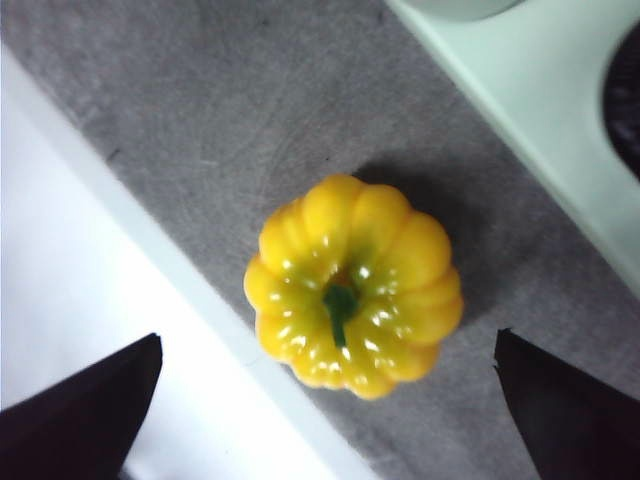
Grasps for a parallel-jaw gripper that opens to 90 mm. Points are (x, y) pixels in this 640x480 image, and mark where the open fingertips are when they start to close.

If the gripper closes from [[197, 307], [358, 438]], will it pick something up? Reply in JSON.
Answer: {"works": false, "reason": "misses"}

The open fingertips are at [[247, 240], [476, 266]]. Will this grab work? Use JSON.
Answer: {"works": true}

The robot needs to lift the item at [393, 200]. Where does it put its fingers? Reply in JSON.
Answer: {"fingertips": [[261, 216], [453, 343]]}

